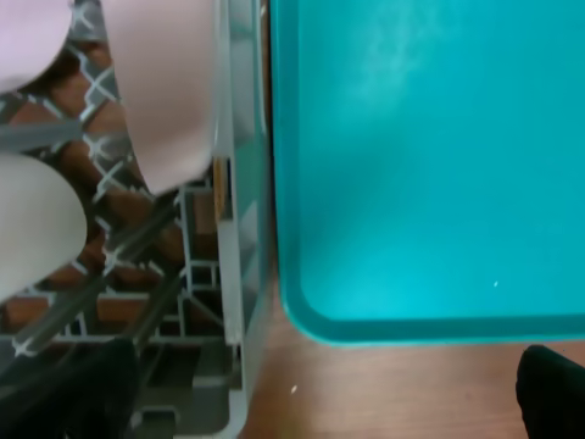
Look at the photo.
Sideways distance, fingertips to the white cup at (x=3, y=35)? The sideways correction needed to align the end effector with the white cup at (x=3, y=35) is 0.141 metres left.
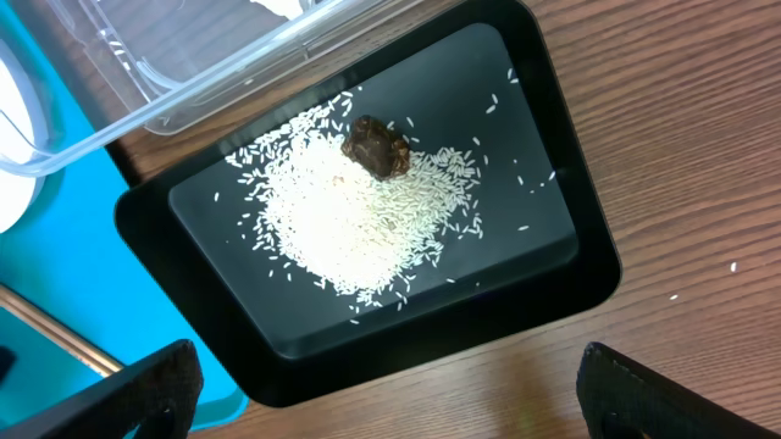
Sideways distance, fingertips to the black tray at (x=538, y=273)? The sideways correction needed to align the end effector with the black tray at (x=538, y=273) is 0.105 metres right.
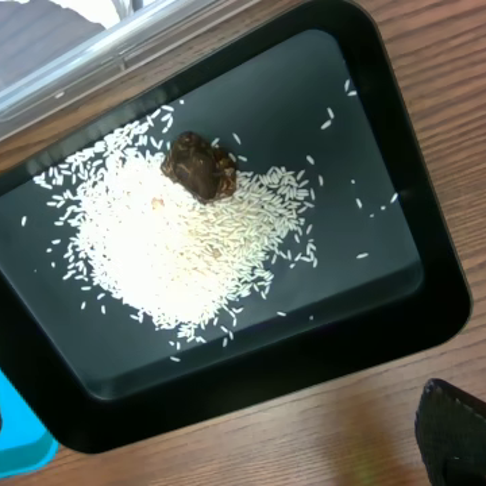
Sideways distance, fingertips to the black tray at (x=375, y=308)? The sideways correction needed to align the end effector with the black tray at (x=375, y=308) is 0.106 metres right.
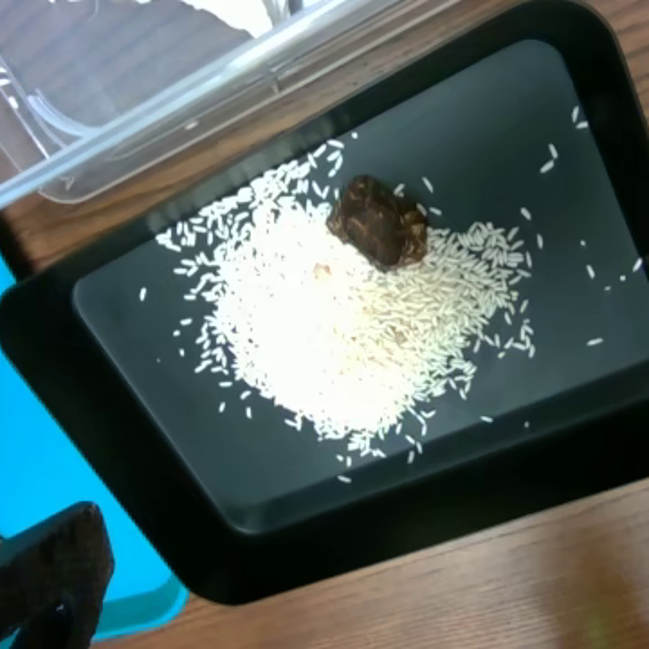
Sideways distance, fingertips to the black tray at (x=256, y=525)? The sideways correction needed to align the end effector with the black tray at (x=256, y=525) is 0.073 metres left.
